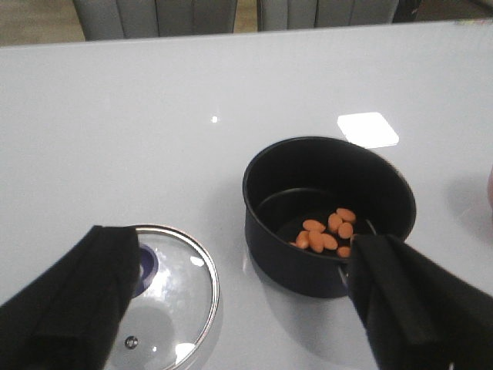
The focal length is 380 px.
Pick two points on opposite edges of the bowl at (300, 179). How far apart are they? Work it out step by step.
Real size ≈ 17.3 cm
Edges: (258, 265), (376, 154)
Size in pixels = sqrt((376 - 258)^2 + (265 - 154)^2) = 162 px
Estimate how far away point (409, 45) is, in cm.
82.0
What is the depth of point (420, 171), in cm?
52.3
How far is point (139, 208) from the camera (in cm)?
46.2
